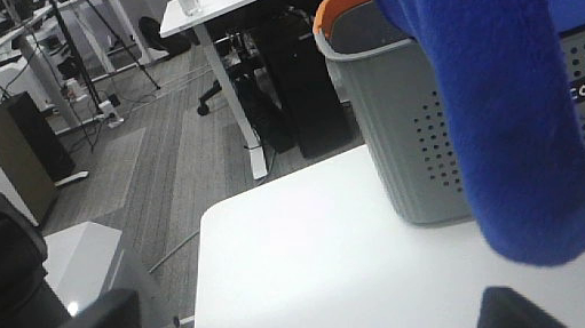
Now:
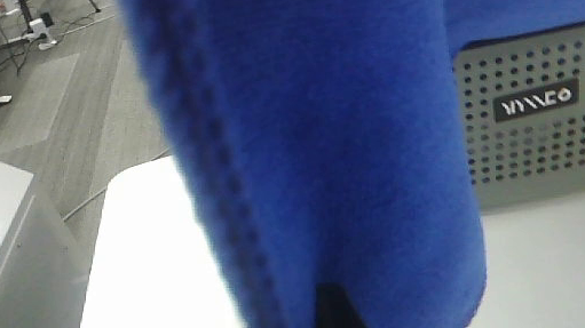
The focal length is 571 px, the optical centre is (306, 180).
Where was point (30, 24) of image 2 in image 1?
[99, 106]
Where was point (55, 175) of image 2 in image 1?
[133, 238]
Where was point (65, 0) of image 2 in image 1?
[128, 82]
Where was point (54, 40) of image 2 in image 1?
[121, 118]
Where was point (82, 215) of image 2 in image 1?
[162, 271]
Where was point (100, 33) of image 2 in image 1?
[162, 107]
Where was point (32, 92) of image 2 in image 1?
[106, 165]
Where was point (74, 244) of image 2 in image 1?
[160, 293]
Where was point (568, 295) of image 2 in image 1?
out of view
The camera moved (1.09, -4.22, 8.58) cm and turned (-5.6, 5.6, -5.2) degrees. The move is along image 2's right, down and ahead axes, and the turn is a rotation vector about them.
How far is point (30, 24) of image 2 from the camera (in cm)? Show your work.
Match in image 1: (99, 106)
Lens distortion: small
Without the rotation = (99, 106) rotated by (5.6, -5.6, 5.2) degrees = (39, 22)
Shift in x = 39 - 30 = 9 px, too small to triangulate
Depth by eye ≈ 342.9 cm
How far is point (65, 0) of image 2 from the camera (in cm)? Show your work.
Match in image 1: (128, 82)
Lens distortion: small
Without the rotation = (128, 82) rotated by (5.6, -5.6, 5.2) degrees = (73, -1)
Shift in x = 73 - 65 = 8 px, too small to triangulate
Depth by eye ≈ 394.6 cm
